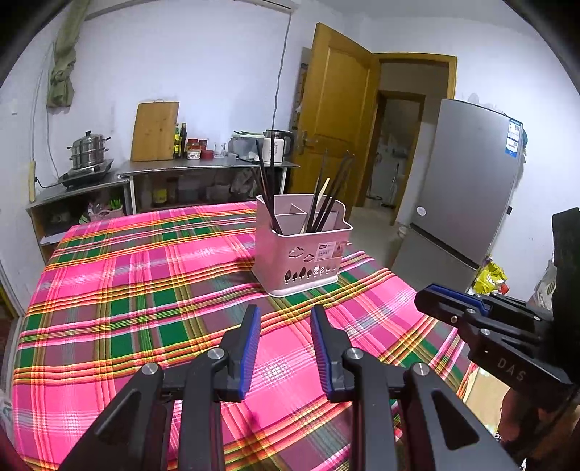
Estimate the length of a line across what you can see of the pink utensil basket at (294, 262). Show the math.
True span ≈ 18.0 cm
Opposite edges: (298, 292), (306, 194)
Span in the image = √((306 - 298)² + (292 - 194)²) = 98 px
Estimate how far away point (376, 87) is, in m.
1.573
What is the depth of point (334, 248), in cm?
37.3
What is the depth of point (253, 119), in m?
1.581
